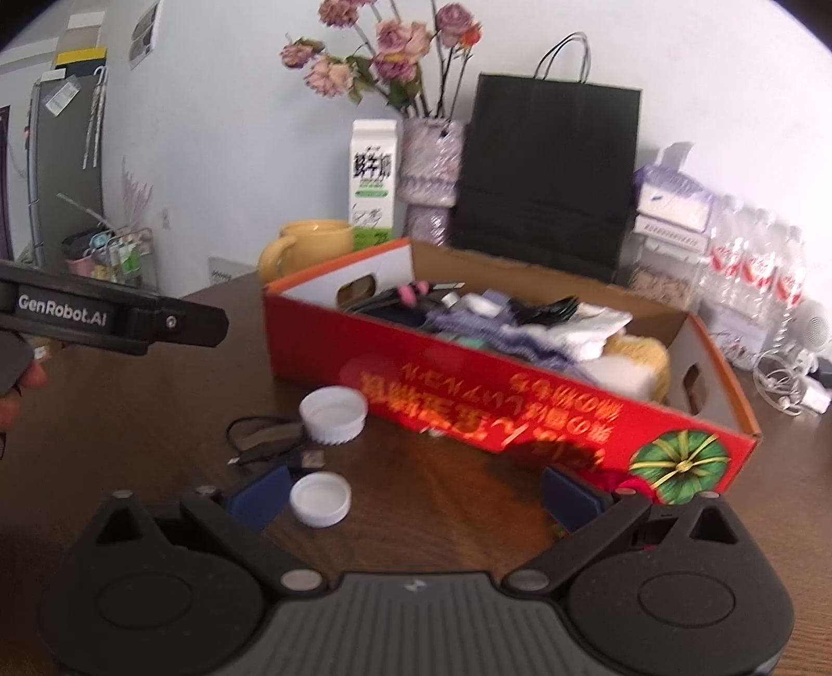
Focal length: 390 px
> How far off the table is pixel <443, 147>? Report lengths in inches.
It's 7.4 inches up.
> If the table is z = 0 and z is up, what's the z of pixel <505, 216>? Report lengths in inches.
Its height is 3.7 inches.
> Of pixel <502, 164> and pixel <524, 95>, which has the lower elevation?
Pixel <502, 164> is lower.
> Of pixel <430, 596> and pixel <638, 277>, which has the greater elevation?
Pixel <430, 596> is higher.
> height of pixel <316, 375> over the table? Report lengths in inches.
It's 0.7 inches up.
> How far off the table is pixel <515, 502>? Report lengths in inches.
It's 0.0 inches up.
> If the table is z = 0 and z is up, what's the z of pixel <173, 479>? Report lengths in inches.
It's 0.0 inches up.
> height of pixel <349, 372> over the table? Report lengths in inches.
Its height is 1.2 inches.
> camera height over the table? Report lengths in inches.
It's 6.3 inches up.
